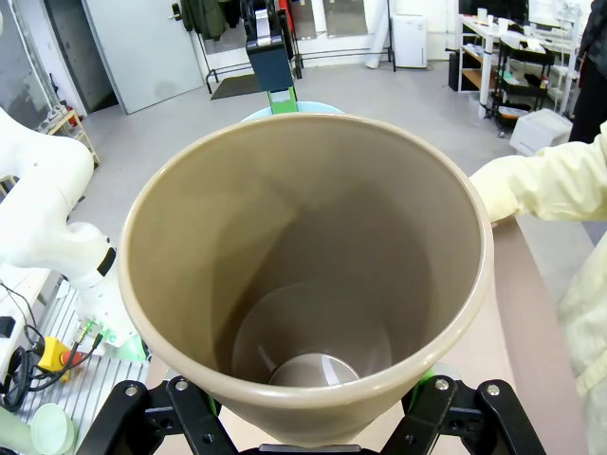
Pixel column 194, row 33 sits 330.4cm from the camera.
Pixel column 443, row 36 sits 316.8cm from the camera.
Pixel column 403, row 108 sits 265.5cm from the camera.
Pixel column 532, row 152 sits 183.5cm from the camera.
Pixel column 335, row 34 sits 333.6cm from the camera.
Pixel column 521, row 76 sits 198.9cm from the camera.
